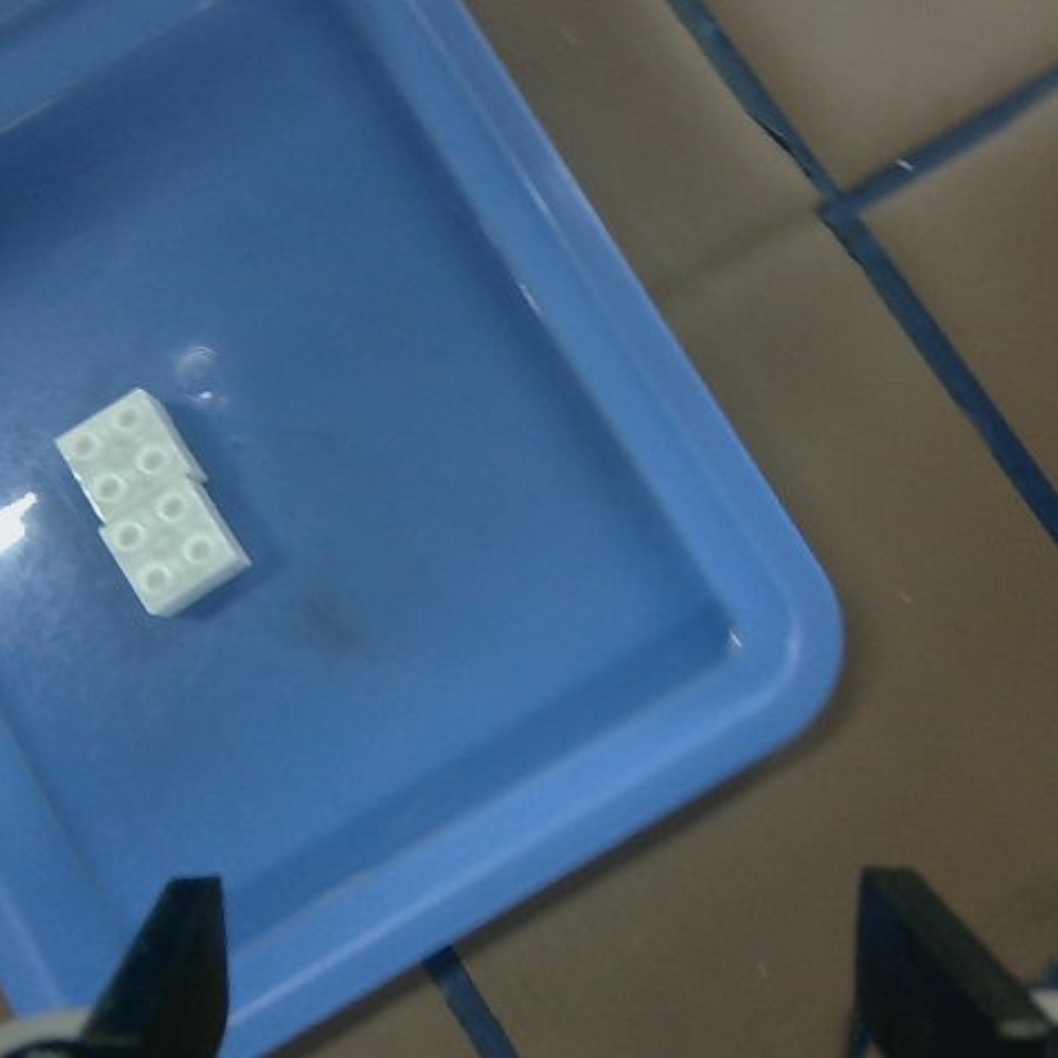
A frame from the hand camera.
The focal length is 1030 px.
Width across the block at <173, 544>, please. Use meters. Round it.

0.03 metres

